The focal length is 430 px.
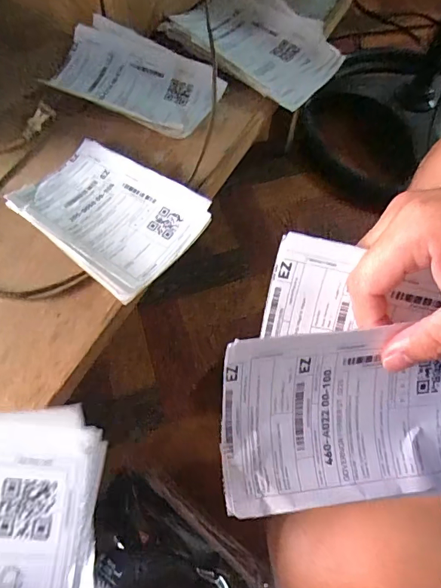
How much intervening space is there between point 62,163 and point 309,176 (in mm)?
636

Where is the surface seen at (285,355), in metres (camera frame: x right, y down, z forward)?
(0.033, 0.032, 0.225)

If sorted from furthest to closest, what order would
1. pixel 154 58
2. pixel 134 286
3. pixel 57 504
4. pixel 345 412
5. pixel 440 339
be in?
pixel 154 58 → pixel 134 286 → pixel 345 412 → pixel 440 339 → pixel 57 504

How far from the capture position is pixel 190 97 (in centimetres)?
45.1

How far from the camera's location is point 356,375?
0.242 m

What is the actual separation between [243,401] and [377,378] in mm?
80

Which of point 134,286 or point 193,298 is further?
point 193,298

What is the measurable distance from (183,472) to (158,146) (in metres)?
0.446

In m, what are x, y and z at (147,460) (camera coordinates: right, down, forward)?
(-0.106, 0.241, 0.609)

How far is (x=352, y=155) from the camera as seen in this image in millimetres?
959

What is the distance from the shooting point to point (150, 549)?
0.523 metres

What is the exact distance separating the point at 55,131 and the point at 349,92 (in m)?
0.743

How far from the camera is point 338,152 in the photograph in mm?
959

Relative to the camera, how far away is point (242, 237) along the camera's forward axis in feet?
2.663

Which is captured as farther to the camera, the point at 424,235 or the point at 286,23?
the point at 286,23

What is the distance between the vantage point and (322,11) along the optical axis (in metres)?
0.545

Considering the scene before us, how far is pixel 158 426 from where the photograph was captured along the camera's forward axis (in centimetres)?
65.0

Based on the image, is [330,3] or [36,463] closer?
[36,463]

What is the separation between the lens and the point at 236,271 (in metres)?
0.796

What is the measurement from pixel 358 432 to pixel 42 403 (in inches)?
8.35

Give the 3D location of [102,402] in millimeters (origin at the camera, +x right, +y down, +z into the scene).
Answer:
(-179, 166, 636)

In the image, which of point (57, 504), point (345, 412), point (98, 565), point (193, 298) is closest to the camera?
point (57, 504)

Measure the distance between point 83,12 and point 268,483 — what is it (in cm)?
50.1
